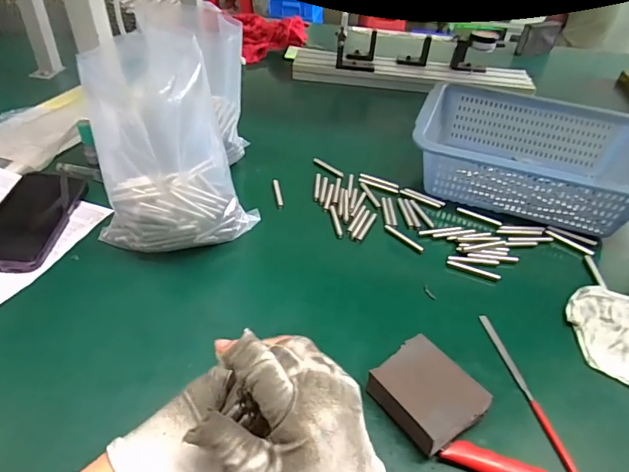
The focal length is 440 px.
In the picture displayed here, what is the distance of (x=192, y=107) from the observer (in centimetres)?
39.9

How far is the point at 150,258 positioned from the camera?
508 millimetres

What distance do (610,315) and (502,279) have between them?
0.108m

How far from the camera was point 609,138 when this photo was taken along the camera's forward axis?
659 mm

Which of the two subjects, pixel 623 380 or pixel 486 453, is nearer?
pixel 486 453

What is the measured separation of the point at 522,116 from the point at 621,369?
429 millimetres

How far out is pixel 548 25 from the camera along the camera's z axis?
108.3 cm

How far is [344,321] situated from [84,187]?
0.388 metres

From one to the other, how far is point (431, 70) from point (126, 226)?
0.740 m

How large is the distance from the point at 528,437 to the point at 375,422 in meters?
0.128

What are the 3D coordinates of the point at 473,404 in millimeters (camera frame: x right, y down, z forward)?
(127, 135, 352)

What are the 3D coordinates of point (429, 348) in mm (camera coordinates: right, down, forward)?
(102, 99, 389)

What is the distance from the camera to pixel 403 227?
1.858 ft

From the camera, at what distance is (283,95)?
96.3 centimetres

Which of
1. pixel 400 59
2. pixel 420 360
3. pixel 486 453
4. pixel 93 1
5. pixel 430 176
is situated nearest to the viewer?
pixel 486 453

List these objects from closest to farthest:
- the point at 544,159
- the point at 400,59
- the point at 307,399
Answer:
the point at 307,399 < the point at 544,159 < the point at 400,59

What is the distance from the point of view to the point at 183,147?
40.4cm

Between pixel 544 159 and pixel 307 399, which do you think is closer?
pixel 307 399

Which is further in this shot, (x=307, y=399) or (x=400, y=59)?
(x=400, y=59)

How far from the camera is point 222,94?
543 millimetres

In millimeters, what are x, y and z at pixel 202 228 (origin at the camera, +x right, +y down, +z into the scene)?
(-122, -8, 479)

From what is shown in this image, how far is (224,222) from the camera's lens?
1.651ft

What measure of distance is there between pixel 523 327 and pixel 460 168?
279mm
